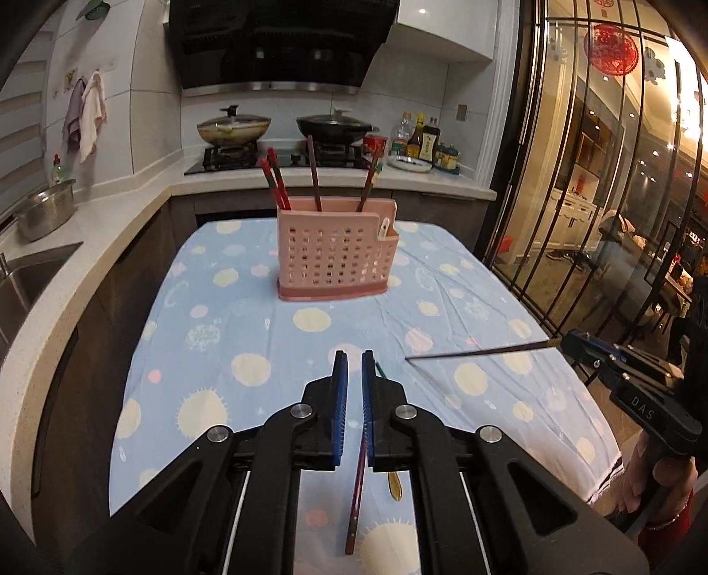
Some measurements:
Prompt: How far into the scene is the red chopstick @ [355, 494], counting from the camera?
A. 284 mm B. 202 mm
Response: B

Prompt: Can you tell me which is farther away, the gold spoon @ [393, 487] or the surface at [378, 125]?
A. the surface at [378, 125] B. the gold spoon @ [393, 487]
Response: A

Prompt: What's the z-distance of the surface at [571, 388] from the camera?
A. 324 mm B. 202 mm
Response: A

